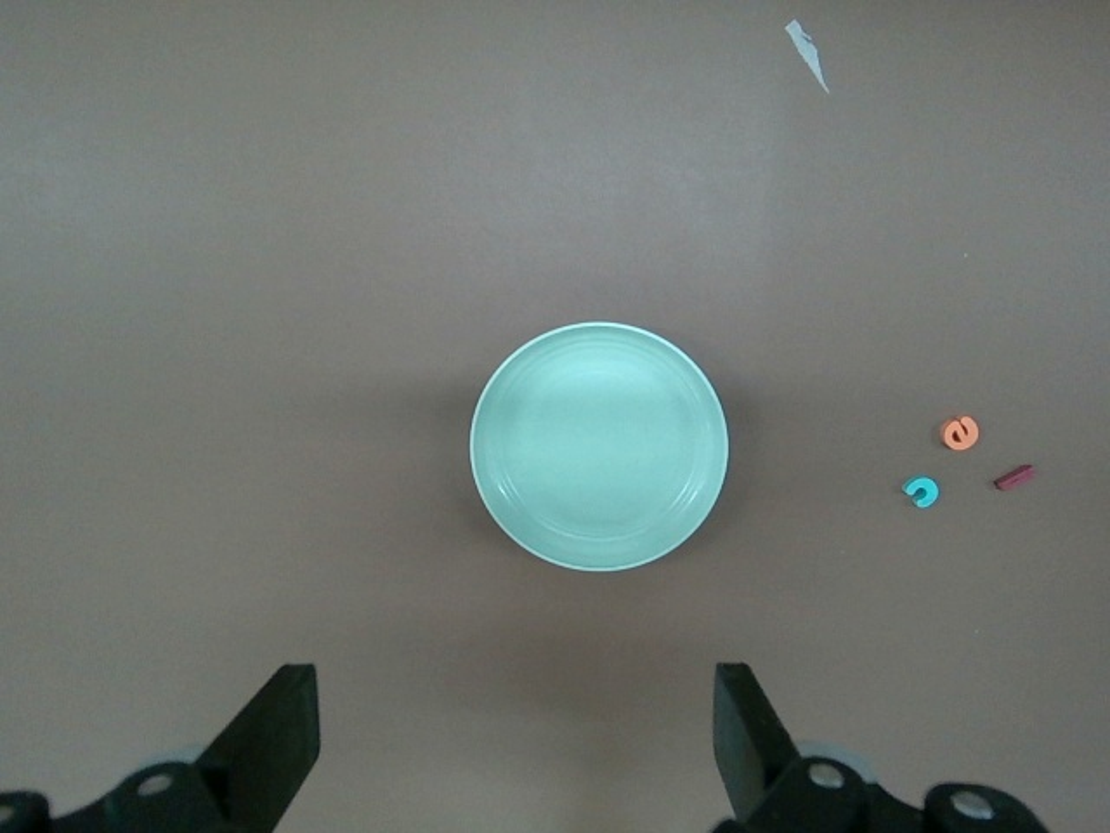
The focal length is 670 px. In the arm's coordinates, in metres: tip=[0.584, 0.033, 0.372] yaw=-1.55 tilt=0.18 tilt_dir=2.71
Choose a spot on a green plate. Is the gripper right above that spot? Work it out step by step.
Green plate: at (599, 434)
Going straight down, the gripper lands at: (584, 386)
Gap right in the picture ≈ 0.012 m
Gap up in the picture ≈ -0.039 m
Picture right, in the arm's axes = (cos(yaw), sin(yaw)) = (cos(-1.55), sin(-1.55)) = (0.021, -1.000)
Picture up, in the arm's axes = (-sin(yaw), cos(yaw)) = (1.000, 0.021)
Move = gap right * picture right + gap up * picture up = 0.012 * (0.021, -1.000) + (-0.039) * (1.000, 0.021) = (-0.039, -0.013) m
New position = tip + move = (0.584, 0.033) + (-0.039, -0.013) = (0.545, 0.020) m
Distance to move = sqrt((-0.039)^2 + (-0.013)^2) = 0.041 m
Lined up (within 0.02 m)? 0.041 >= 0.02, so no
